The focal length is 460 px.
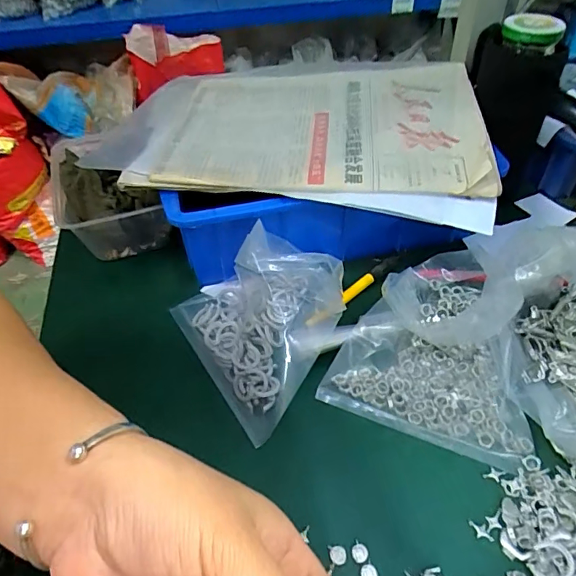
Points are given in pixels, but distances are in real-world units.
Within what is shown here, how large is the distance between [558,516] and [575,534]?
0.013 m

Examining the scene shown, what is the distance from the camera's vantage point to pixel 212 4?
5.967ft

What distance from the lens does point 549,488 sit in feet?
0.925

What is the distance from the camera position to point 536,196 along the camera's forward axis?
0.495 meters

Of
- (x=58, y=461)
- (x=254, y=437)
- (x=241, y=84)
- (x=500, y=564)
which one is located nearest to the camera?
(x=58, y=461)

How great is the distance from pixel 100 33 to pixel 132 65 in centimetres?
55.7

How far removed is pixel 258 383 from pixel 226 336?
46 millimetres

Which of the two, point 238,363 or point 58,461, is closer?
point 58,461

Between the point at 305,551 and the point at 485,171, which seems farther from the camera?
the point at 485,171

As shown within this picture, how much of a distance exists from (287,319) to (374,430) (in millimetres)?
108

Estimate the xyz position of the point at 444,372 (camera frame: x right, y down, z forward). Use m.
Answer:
(0.114, 0.061, 0.333)

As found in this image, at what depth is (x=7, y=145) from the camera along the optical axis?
5.228 feet

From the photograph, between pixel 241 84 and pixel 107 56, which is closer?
pixel 241 84

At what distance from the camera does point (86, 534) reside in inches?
6.33

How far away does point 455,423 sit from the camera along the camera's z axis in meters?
0.310

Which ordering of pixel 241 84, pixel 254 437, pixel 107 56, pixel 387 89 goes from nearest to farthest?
pixel 254 437
pixel 387 89
pixel 241 84
pixel 107 56

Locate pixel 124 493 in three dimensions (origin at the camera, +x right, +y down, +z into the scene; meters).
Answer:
(-0.057, 0.072, 0.160)

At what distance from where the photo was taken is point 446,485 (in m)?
0.290

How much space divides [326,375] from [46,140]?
174.1cm

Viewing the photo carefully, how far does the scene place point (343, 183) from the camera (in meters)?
0.354

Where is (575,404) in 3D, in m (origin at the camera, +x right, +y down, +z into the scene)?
(0.187, 0.076, 0.299)

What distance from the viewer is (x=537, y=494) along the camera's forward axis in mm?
280

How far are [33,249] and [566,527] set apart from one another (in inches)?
69.30
